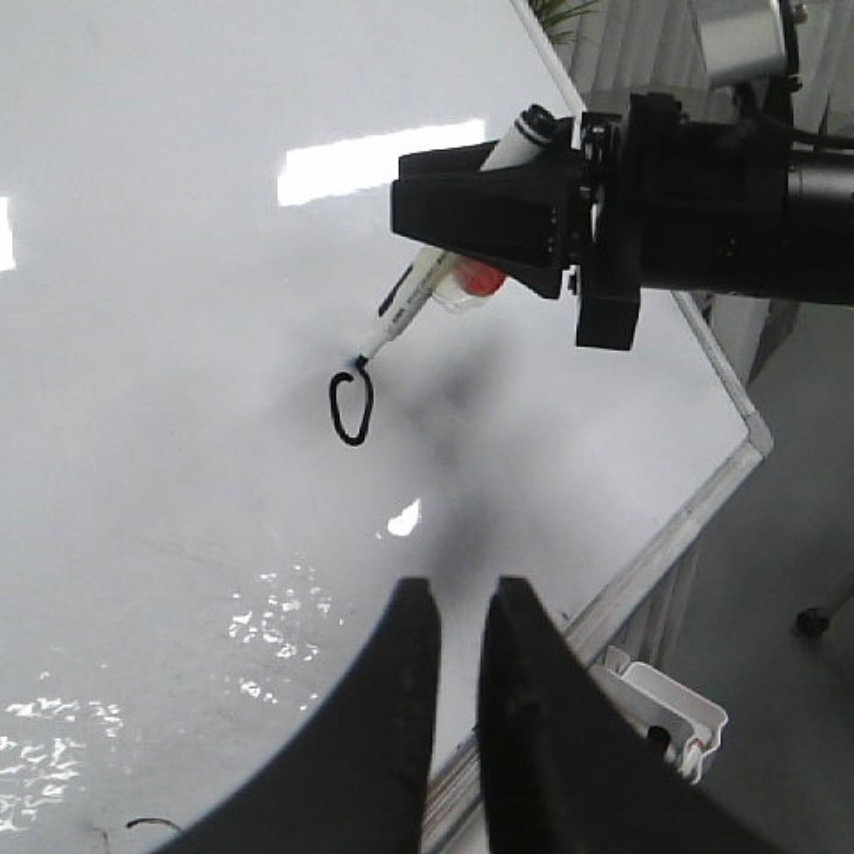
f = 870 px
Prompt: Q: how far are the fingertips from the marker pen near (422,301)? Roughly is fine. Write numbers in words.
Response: twenty-seven centimetres

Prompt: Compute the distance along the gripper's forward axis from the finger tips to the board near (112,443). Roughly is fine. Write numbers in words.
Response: eighteen centimetres

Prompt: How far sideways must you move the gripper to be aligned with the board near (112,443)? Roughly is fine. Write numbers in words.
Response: twelve centimetres left

